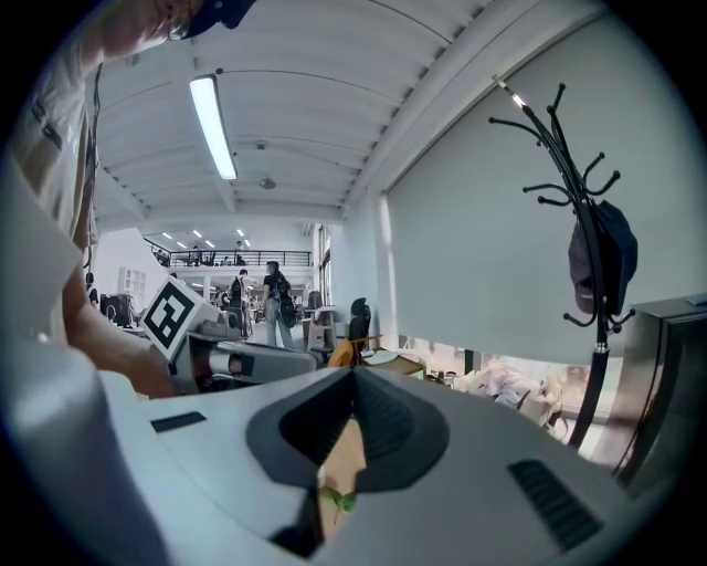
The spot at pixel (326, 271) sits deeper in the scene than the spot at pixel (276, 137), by 258 cm.
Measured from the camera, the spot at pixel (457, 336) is 113 cm away.
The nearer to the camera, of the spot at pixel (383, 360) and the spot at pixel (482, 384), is the spot at pixel (482, 384).
